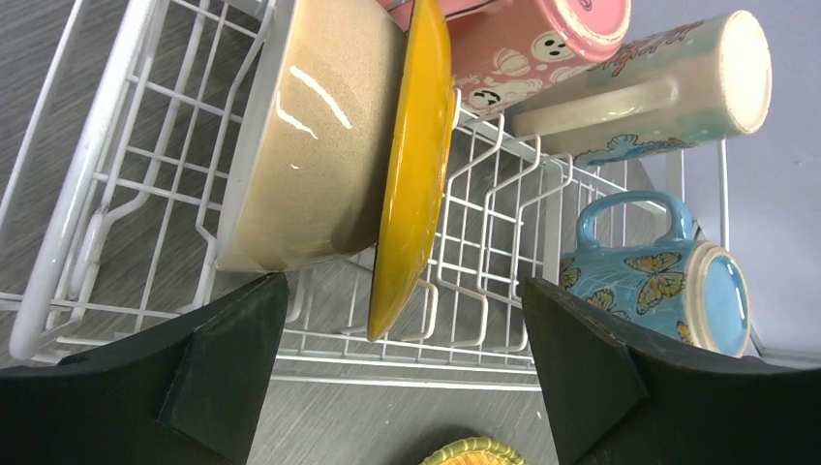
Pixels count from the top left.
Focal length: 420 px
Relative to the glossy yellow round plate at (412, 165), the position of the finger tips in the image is lower.
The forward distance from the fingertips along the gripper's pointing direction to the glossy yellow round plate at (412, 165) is 0.5 in.
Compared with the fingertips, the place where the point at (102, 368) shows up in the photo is lower.
